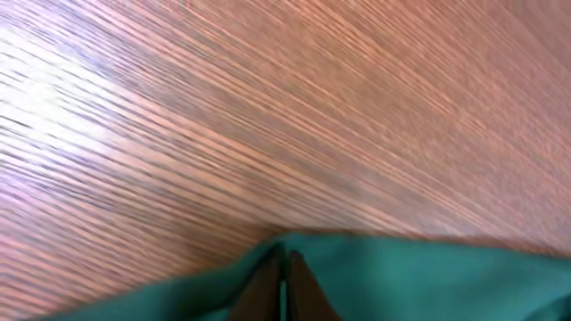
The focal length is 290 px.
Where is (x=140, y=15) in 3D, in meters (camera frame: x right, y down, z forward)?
(-0.047, -0.047, 0.093)

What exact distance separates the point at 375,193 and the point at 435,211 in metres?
0.036

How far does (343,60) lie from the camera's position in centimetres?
12.2

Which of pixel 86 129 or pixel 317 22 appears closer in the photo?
pixel 86 129

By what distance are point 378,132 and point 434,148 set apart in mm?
34

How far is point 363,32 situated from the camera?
0.416 ft

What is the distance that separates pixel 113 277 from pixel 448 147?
0.148 m

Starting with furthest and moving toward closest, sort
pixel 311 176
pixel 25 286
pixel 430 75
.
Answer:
pixel 430 75 → pixel 311 176 → pixel 25 286

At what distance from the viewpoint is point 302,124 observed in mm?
112

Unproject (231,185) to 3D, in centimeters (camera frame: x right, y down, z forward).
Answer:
(-1.9, 0.8, 10.0)

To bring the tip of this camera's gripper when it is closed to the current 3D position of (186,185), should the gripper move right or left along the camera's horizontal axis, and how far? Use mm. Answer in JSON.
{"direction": "left", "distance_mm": 32}

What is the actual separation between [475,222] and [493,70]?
8.5cm

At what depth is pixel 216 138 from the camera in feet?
0.326

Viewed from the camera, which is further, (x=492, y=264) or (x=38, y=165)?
(x=492, y=264)

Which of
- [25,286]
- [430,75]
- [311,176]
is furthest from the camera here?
[430,75]

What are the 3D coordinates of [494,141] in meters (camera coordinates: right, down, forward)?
(0.113, -0.011, 0.155)

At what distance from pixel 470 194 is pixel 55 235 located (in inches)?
6.71

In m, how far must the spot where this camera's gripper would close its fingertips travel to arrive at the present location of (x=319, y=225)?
0.023

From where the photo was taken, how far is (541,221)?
16.5cm

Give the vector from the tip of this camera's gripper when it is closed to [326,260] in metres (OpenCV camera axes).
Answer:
(0.016, 0.005, 0.017)

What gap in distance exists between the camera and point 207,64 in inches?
3.94

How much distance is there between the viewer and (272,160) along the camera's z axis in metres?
0.106

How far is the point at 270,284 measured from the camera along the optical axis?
70 millimetres

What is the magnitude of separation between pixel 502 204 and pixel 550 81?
0.305ft

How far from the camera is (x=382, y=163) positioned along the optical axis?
125 mm

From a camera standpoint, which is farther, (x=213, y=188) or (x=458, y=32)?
(x=458, y=32)

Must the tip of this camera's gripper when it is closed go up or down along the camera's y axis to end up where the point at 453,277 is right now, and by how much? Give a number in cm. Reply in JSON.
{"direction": "down", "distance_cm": 2.1}
